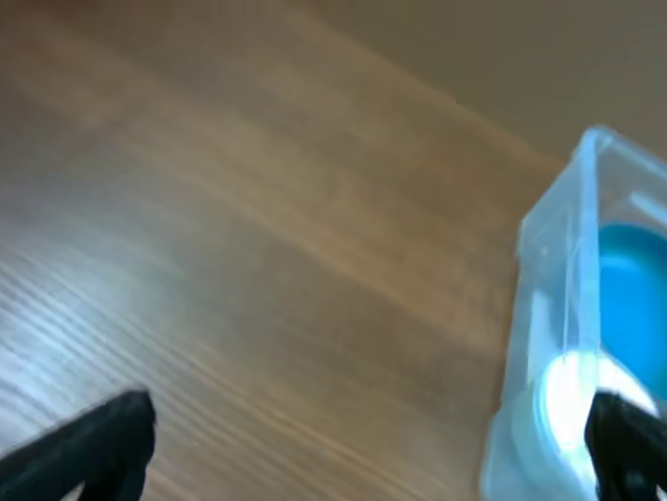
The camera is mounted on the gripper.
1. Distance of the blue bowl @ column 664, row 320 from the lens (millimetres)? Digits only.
461
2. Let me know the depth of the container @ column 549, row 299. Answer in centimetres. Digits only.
39.1
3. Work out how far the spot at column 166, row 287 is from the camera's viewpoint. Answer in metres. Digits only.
0.356
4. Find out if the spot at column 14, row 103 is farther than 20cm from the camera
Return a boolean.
true
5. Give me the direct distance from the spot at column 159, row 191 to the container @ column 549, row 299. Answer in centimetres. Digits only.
35.8
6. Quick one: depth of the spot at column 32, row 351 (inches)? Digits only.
12.0
